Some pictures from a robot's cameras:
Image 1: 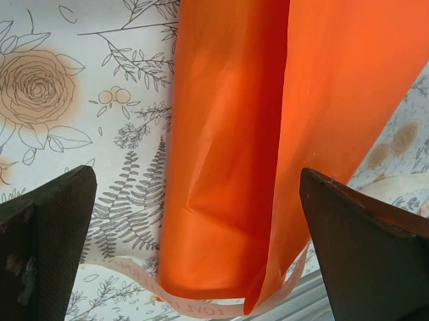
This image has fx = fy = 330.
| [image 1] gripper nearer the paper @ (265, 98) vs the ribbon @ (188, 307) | The paper. |
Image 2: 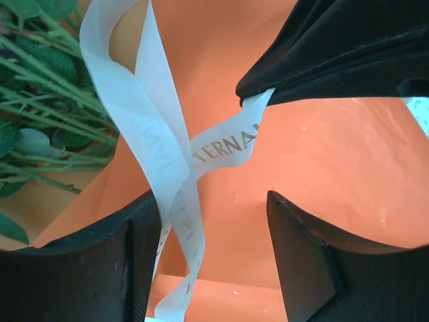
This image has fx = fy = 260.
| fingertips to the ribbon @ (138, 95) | 0.067 metres. |
